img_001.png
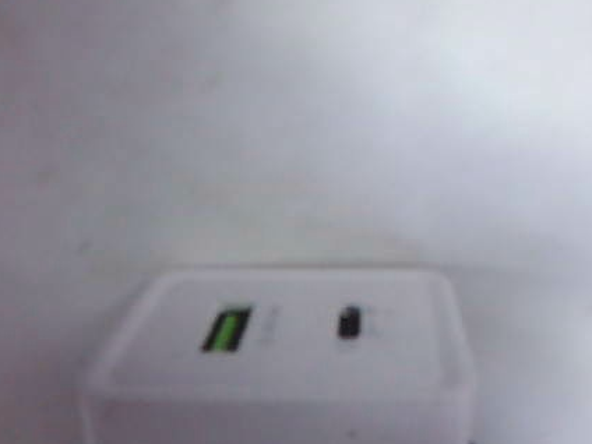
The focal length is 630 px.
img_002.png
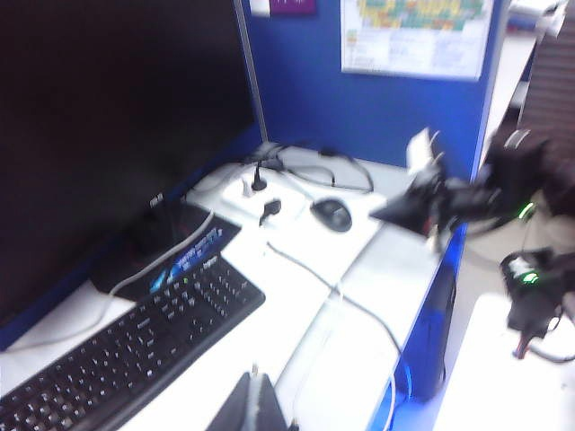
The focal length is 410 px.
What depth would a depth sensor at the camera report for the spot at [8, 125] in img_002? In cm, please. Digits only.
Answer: 49
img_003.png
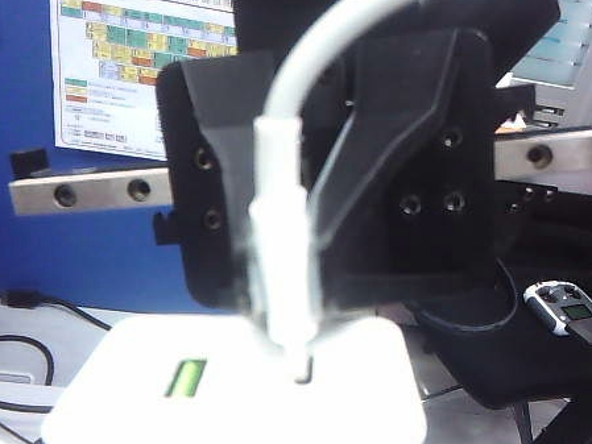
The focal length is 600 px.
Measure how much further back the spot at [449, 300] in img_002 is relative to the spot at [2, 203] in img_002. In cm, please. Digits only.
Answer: 53
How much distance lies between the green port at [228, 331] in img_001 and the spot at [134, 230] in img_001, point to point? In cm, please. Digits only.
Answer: 2
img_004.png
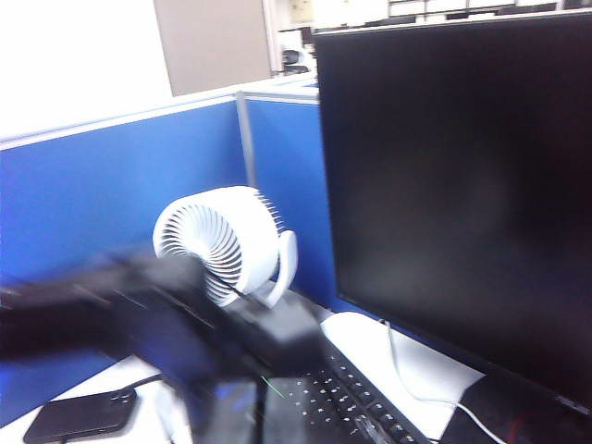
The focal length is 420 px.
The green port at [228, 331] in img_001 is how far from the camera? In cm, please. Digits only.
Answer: 10
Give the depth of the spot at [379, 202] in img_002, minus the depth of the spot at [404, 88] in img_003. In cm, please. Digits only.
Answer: 73
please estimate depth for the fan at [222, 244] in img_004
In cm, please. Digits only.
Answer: 68
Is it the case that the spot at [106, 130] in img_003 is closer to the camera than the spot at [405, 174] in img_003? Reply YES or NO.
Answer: NO
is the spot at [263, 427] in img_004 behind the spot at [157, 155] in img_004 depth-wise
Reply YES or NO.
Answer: NO
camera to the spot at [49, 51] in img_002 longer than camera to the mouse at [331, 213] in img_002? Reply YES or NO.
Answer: NO
